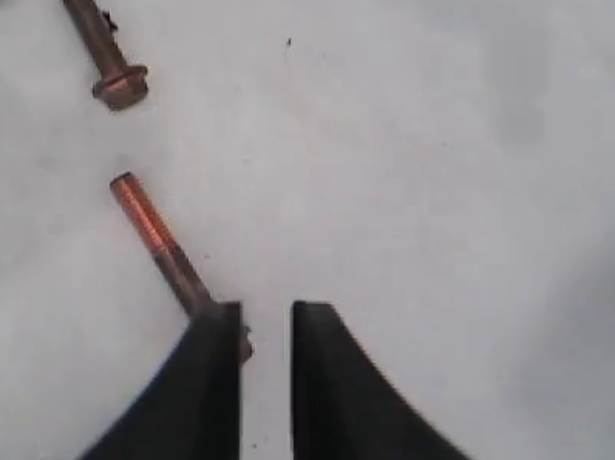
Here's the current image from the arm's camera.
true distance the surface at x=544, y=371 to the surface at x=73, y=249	8 in
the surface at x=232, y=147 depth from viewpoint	11 in
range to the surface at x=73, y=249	9 in
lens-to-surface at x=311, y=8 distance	12 in
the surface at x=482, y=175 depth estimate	13 in
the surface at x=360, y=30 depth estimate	12 in
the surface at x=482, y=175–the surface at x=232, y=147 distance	5 in
